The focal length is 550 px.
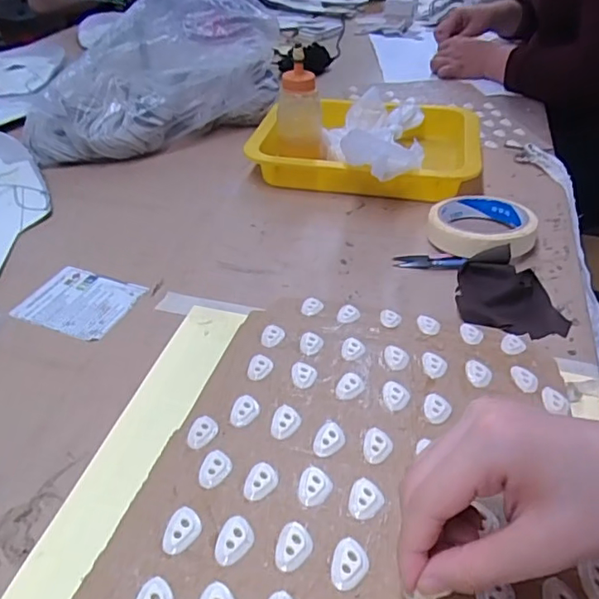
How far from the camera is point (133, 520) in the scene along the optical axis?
281 millimetres

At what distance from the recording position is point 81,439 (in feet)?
1.163

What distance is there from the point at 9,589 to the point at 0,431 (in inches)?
4.28

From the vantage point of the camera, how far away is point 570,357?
1.344ft

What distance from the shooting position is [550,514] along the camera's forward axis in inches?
8.48

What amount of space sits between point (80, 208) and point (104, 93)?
0.512 feet

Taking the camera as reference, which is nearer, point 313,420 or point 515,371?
point 313,420

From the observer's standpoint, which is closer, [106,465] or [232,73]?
[106,465]

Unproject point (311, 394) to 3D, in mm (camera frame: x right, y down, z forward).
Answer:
(8, 62, 360)

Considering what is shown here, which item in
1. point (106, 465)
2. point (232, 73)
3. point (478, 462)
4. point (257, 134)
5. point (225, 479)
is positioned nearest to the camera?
point (478, 462)

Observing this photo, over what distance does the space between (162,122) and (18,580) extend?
20.69 inches

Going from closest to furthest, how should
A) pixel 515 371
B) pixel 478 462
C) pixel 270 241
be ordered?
pixel 478 462, pixel 515 371, pixel 270 241

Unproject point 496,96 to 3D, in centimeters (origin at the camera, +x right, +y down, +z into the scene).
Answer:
(33.2, -34.1, 92.7)

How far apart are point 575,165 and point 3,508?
36.19 inches

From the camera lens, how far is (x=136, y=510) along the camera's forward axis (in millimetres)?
286

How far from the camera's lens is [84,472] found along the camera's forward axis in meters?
0.335

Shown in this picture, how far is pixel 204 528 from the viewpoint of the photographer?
27.6 cm

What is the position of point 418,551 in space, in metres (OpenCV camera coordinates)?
(0.051, 0.108, 0.236)

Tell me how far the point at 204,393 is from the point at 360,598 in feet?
0.546

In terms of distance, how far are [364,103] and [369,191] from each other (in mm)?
150

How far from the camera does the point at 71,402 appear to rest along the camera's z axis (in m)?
0.379

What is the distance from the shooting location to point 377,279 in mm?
480

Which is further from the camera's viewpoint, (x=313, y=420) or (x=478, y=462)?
(x=313, y=420)
